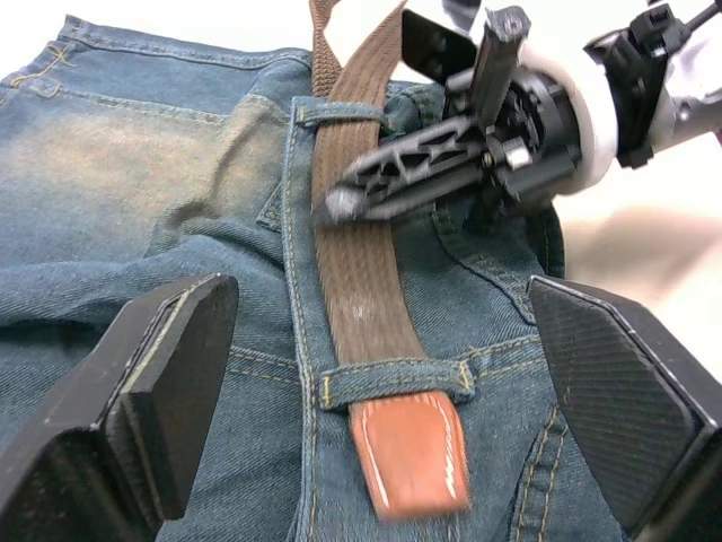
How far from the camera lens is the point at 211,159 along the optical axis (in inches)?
11.31

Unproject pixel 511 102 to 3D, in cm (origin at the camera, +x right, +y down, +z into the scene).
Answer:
(6.5, -7.2, 19.0)

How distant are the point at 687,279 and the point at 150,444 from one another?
308mm

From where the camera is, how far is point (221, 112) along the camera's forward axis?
316 mm

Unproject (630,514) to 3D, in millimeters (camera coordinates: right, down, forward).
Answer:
(42, 38, 68)

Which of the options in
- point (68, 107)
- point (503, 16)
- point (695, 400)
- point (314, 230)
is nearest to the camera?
point (695, 400)

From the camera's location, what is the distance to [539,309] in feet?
0.324

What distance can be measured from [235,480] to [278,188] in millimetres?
160

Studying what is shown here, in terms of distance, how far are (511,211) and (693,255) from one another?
163 mm

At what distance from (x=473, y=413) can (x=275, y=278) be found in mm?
113

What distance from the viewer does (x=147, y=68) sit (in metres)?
0.334

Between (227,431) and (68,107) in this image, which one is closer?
(227,431)

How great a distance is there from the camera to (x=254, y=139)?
29.5cm

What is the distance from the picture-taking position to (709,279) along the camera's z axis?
267mm

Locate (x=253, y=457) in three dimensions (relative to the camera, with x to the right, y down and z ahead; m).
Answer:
(-0.044, 0.075, 0.178)

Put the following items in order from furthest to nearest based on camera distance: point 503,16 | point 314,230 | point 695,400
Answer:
point 314,230, point 503,16, point 695,400

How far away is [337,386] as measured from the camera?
184mm

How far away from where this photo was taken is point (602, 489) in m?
0.074

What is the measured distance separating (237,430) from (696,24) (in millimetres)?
250

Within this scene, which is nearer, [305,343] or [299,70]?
[305,343]

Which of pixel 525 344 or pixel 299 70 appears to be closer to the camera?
pixel 525 344

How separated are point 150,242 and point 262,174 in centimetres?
7.7

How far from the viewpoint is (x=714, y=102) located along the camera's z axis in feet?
0.613
